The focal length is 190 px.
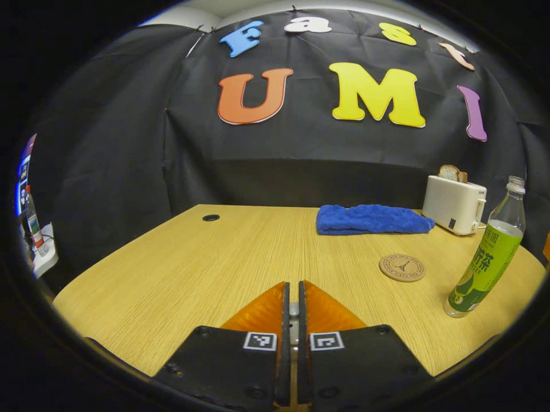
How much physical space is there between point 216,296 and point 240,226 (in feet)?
0.853

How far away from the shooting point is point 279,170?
0.581m

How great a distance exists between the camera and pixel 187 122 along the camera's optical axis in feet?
2.061

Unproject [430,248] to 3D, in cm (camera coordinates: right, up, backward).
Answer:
(32.5, -10.1, -27.3)

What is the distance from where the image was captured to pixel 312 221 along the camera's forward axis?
1.559ft

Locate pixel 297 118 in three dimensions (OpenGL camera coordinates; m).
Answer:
(0.067, 0.330, -0.543)

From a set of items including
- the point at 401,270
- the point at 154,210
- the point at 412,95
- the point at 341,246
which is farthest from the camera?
the point at 154,210

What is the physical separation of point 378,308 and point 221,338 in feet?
0.628

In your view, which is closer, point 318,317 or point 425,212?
point 318,317

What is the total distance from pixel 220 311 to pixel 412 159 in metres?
0.665

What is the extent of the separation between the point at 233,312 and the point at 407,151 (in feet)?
2.139

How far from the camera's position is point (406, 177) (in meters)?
0.479

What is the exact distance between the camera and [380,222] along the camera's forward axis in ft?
1.269

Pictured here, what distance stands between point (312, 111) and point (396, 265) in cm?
55.7

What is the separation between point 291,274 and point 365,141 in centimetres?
49.7

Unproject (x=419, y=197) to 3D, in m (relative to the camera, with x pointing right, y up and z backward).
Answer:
(0.495, 0.038, -0.487)

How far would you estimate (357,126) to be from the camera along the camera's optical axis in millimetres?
494

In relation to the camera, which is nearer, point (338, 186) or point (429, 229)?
point (429, 229)

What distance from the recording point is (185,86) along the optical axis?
0.604m

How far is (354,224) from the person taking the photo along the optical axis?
1.255 feet

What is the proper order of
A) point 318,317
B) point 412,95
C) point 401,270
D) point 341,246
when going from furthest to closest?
point 412,95
point 341,246
point 401,270
point 318,317

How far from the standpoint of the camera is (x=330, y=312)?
9.2 centimetres
